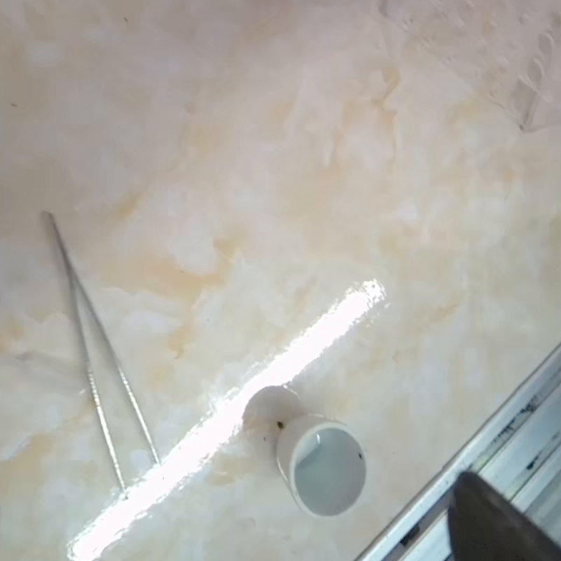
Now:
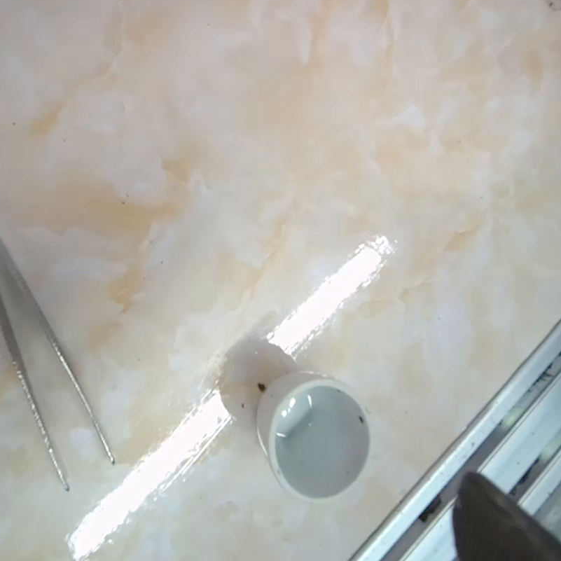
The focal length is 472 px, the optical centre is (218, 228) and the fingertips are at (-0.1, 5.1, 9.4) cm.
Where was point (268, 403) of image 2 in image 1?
[287, 438]
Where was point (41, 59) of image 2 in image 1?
[127, 157]
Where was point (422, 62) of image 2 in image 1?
[418, 169]
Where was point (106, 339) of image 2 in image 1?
[161, 379]
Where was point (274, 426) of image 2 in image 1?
[294, 456]
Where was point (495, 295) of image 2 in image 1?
[470, 360]
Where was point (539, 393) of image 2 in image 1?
[503, 443]
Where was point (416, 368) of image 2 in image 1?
[403, 417]
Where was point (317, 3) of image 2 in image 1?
[338, 120]
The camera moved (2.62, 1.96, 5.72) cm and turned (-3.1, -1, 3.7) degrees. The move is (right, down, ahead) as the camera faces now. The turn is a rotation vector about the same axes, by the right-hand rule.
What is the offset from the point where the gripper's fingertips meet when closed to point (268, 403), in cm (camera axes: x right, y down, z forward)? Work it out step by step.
In image 1: (287, 438)
Lens distortion: small
Corrected for the turn = (287, 438) rotated by (3.1, 1, -3.7) degrees = (306, 404)
Shift in x = 306 - 268 = 38 px
Pixels from centre = 306 - 218 = 88 px
Depth = (focal length * move right - pixels from centre * move ahead) / shift = (472 * 2.62 - 88 * 5.72) / 38 = (1236.64 - 503.36) / 38 = 733.28 / 38 = 19.3 cm
Right of the camera ≈ 2.1 cm
Down from the camera ≈ 6.7 cm
Offset = (right, down, depth) - fingertips = (2.1, 6.7, 19.3) - (-0.1, 5.1, 9.4) = (2.2, 1.6, 9.9) cm
Is that point where the fingertips would close? no
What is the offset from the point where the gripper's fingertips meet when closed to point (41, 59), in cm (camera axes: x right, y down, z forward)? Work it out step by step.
In image 1: (127, 157)
Lens distortion: small
Corrected for the turn = (127, 157) rotated by (3.1, 1, -3.7) degrees = (129, 137)
Shift in x = 129 - 41 = 88 px
Pixels from centre = 129 - 218 = -89 px
Depth = (focal length * move right - pixels from centre * move ahead) / shift = (472 * 2.62 - (-89) * 5.72) / 88 = (1236.64 - (-509.08)) / 88 = 1745.72 / 88 = 19.8 cm
Right of the camera ≈ -7.4 cm
Down from the camera ≈ -6.7 cm
Offset = (right, down, depth) - fingertips = (-7.4, -6.7, 19.8) - (-0.1, 5.1, 9.4) = (-7.3, -11.8, 10.4) cm
Is that point where the fingertips would close? no
